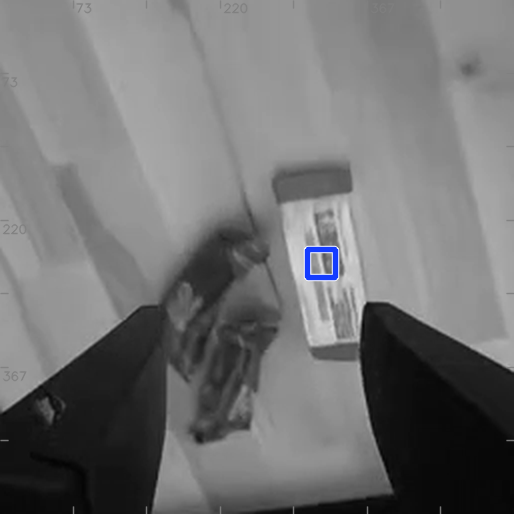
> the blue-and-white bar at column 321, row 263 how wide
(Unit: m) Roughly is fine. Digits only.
0.03
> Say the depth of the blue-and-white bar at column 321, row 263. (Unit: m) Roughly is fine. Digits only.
0.29
